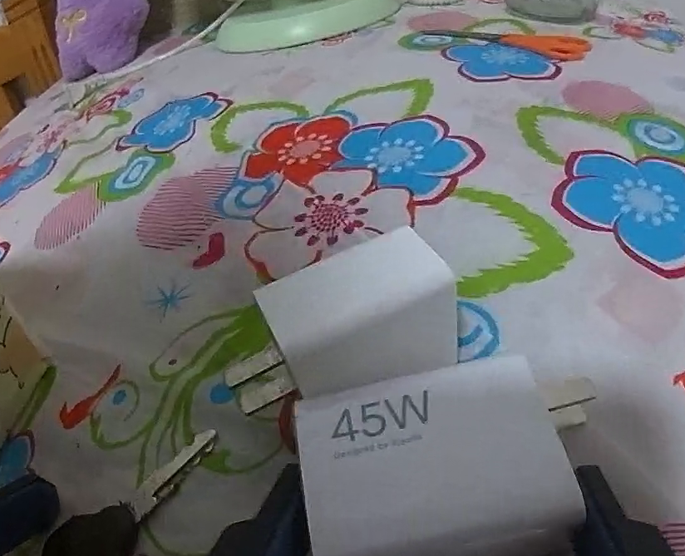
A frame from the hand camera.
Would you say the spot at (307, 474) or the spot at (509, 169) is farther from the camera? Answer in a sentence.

The spot at (509, 169) is more distant.

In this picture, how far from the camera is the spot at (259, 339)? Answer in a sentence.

It's roughly 16.9 centimetres from the lens.

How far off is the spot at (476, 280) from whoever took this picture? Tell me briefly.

Roughly 16.8 centimetres from the viewpoint.

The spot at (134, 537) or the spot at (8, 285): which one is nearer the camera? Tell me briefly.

Closer: the spot at (134, 537)

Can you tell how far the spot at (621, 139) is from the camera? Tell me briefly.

Depth: 22.0 centimetres.

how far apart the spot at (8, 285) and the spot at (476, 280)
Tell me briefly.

About 23.8 centimetres, straight-line.

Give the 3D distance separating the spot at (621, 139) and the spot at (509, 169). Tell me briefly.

Somewhere around 6.8 centimetres.

